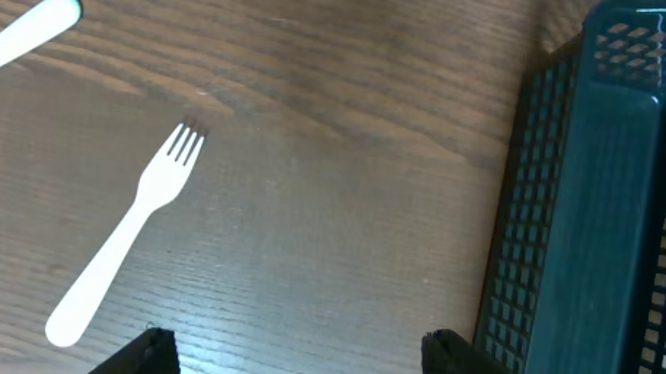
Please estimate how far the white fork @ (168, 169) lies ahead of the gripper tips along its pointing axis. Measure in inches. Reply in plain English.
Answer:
The along-axis distance from the fingertips to the white fork @ (168, 169) works out to 8.2 inches.
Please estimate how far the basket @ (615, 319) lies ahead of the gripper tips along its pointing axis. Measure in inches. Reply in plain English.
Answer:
The along-axis distance from the fingertips to the basket @ (615, 319) works out to 7.0 inches.
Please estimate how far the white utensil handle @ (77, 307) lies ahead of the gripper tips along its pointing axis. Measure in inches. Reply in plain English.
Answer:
The along-axis distance from the fingertips to the white utensil handle @ (77, 307) works out to 6.5 inches.
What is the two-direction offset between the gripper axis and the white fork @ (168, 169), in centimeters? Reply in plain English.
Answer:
Aligning the claw with the white fork @ (168, 169) in the tool frame takes 8.1 centimeters to the left and 5.2 centimeters down.
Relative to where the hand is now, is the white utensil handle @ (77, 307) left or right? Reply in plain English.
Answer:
Relative to the end effector, the white utensil handle @ (77, 307) falls on the left.
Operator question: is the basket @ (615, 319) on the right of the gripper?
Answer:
Yes.
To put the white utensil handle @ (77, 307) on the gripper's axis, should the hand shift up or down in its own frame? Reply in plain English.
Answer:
In the end effector's frame, pointing straight at the white utensil handle @ (77, 307) requires the gripper to move down.
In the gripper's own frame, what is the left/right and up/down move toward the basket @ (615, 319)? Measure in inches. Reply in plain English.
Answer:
The alignment correction needed for the basket @ (615, 319) in the gripper's frame is 8.7 inches to the right and 5.9 inches down.
